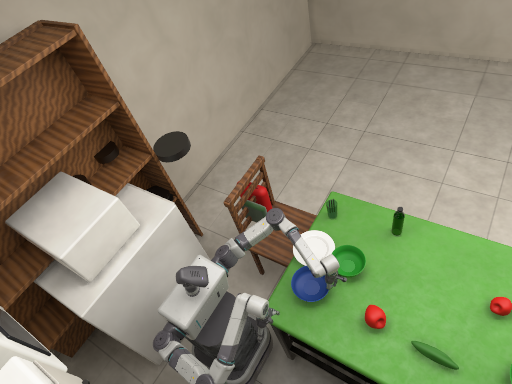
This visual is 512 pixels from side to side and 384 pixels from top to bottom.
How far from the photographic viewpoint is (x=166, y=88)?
3166 millimetres

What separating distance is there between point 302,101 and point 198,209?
6.361 feet

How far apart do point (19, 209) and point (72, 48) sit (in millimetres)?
1029

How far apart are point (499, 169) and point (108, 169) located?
3366 mm

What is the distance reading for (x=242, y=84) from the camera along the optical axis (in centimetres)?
410.5

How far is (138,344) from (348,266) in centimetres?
153.7

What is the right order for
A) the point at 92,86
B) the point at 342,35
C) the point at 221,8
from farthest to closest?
1. the point at 342,35
2. the point at 221,8
3. the point at 92,86

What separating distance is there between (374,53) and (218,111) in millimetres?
2423

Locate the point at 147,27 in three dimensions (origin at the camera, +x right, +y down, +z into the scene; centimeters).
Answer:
(-86.6, -131.3, 281.8)

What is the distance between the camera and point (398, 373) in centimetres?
168.8

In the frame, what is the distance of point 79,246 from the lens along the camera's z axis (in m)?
1.938

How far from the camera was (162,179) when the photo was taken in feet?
9.338

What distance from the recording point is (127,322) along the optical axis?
2.284 m

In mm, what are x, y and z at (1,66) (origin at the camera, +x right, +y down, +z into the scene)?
(-1279, -631, 1774)

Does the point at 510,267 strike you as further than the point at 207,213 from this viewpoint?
No

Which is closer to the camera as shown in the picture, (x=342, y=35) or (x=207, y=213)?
(x=207, y=213)

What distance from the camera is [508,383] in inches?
62.05

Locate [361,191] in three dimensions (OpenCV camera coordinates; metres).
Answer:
(1.013, -0.005, 3.388)

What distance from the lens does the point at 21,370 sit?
0.982 m

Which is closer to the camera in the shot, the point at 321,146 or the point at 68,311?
the point at 68,311

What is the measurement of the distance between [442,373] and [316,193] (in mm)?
2034

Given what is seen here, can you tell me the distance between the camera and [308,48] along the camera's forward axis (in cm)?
521.5

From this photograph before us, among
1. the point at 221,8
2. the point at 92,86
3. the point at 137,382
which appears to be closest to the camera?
the point at 92,86
